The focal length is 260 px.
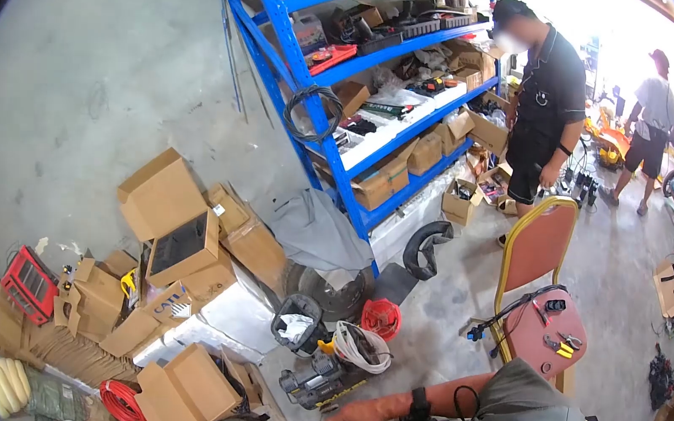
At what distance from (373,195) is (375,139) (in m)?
0.305

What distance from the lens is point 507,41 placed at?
1.115 meters

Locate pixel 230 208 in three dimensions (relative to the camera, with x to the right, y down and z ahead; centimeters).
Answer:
(-50.9, -1.2, 117.4)

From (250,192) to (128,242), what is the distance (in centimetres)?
73.2

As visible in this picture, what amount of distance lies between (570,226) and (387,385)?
1.194 m

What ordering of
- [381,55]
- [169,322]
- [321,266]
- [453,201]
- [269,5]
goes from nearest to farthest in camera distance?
[269,5], [381,55], [169,322], [321,266], [453,201]

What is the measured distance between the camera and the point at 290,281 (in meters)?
1.402

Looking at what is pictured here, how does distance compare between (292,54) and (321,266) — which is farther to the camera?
(321,266)

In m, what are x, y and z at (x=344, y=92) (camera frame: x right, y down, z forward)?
(0.036, -0.582, 1.186)

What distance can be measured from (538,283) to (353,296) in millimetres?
1219

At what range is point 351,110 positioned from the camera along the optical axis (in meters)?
1.241

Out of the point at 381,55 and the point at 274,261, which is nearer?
the point at 381,55

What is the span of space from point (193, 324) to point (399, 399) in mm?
1026

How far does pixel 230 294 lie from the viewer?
3.612 ft

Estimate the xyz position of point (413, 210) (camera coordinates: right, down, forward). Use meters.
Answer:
(0.493, -0.002, 1.618)

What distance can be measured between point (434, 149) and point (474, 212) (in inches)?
28.12

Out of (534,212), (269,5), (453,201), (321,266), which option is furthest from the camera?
(453,201)

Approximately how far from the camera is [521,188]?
118.7 centimetres

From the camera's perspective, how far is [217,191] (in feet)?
3.686

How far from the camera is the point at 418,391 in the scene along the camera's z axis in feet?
1.230

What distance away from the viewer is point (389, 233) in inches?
62.38

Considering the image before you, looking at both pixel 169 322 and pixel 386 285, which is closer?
pixel 169 322

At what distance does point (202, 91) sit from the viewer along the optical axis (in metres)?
0.913
